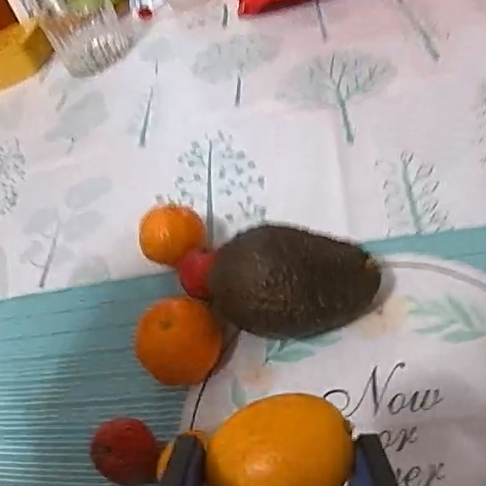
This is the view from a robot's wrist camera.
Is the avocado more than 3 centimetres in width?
yes
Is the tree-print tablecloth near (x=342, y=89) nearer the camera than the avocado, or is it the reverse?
avocado
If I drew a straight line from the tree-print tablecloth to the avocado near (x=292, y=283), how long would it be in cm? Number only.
22.1
